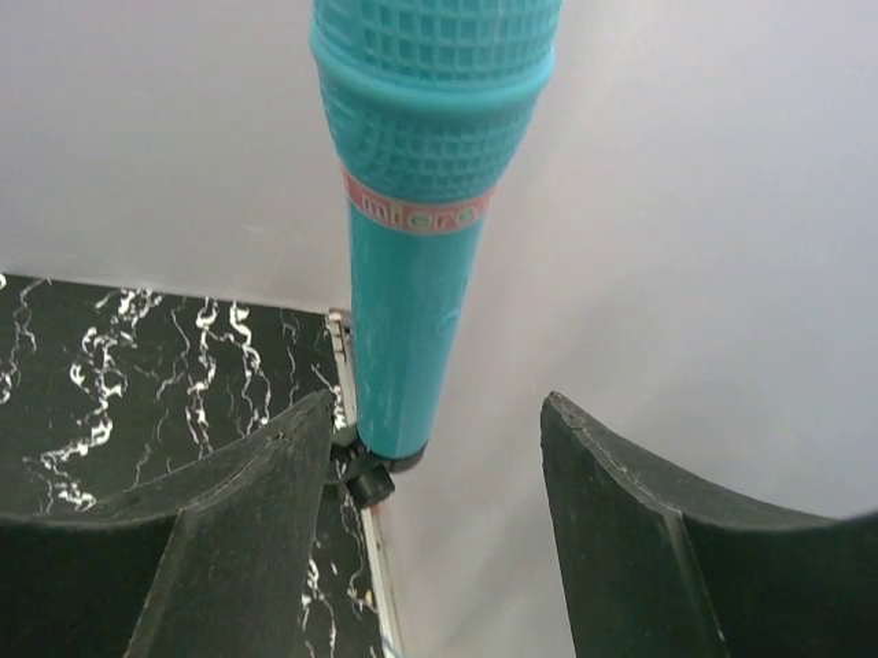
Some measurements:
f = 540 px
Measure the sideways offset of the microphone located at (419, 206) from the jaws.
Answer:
3mm to the left.
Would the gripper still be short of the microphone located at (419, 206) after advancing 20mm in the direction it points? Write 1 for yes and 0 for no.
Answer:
0
